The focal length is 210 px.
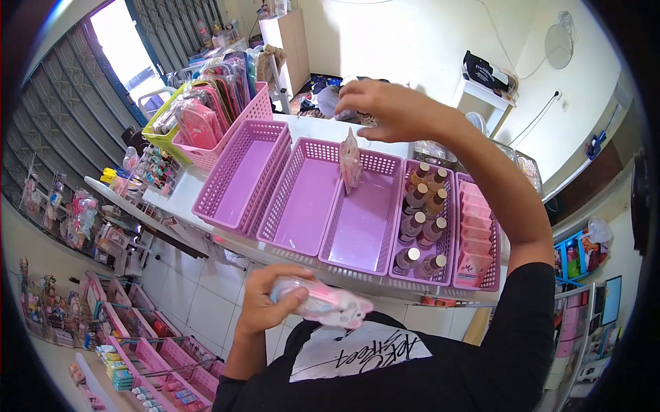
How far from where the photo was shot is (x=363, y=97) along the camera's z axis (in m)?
0.251

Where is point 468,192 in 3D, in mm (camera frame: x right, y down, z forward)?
(304, -19, 376)

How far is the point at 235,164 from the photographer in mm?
446

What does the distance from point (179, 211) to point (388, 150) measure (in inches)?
22.66

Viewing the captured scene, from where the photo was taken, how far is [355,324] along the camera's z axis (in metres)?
0.278

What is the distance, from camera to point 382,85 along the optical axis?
23.8 centimetres

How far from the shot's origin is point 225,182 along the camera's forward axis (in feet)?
1.393

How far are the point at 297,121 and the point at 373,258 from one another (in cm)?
42.6

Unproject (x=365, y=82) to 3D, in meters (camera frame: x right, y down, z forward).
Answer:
(0.055, -0.164, 0.256)

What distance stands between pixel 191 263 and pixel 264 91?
1569 mm

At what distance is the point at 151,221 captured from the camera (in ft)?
2.192

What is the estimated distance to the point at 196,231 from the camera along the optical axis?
83.8 centimetres

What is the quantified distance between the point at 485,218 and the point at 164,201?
0.817m

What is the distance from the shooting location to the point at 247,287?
9.83 inches

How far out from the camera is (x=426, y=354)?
0.660ft

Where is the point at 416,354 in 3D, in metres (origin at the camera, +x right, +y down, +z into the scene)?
(0.121, 0.202, 0.206)
